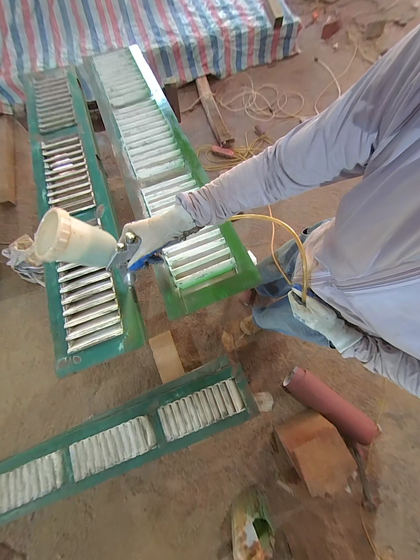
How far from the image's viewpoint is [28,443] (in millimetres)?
1182

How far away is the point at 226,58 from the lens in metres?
1.896

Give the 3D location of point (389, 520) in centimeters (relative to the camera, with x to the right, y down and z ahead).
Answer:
(96.0, 128.3, 101.3)

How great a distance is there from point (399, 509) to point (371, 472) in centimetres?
16.9

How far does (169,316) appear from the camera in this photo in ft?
2.052

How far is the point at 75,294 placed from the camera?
2.138 ft

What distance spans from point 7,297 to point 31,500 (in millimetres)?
1221

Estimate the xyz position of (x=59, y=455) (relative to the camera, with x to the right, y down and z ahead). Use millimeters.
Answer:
(-840, 984, 1062)

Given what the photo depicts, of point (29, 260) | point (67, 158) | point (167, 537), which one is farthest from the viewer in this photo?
point (29, 260)

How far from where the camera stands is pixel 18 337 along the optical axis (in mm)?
1350

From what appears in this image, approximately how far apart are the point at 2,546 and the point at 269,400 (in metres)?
1.674

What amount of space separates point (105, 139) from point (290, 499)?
10.336 feet

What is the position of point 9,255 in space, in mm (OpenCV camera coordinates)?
(-1396, -171, 1323)

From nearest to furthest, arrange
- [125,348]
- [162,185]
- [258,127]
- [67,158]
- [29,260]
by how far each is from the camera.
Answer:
[125,348] → [162,185] → [67,158] → [29,260] → [258,127]

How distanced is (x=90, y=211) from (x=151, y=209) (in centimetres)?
24.8

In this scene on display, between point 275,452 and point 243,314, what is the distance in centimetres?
83.9

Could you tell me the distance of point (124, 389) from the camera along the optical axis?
4.125 feet

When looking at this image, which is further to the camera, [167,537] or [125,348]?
[167,537]

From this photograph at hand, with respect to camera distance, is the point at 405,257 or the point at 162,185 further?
the point at 162,185

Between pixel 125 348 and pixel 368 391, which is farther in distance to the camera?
pixel 368 391

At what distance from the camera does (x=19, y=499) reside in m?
1.004

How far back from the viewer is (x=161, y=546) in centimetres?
102.2

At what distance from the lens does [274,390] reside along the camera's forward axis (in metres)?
1.225
